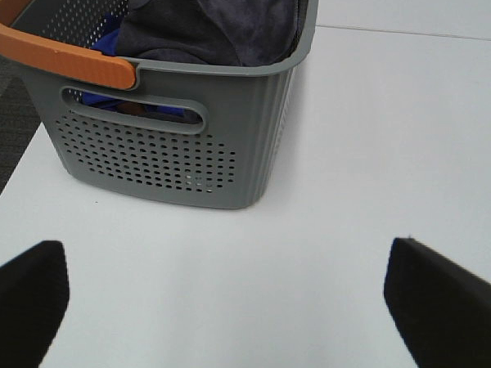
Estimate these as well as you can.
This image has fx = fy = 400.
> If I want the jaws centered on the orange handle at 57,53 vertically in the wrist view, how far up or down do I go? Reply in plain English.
The vertical component of the orange handle at 57,53's offset from the gripper axis, in the wrist image, is 42 mm up.
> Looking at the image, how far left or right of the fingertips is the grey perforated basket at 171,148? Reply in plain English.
The lateral shift required before the jaws line up with the grey perforated basket at 171,148 is 47 mm to the left.
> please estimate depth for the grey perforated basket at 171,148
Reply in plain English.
Measured from the camera, the grey perforated basket at 171,148 is 359 mm away.
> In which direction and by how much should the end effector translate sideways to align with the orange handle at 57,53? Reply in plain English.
The arm's lateral step to align the jaws with the orange handle at 57,53 is 118 mm to the left.
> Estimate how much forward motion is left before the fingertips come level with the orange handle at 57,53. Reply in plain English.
The axial distance from the jaws to the orange handle at 57,53 is 198 mm.
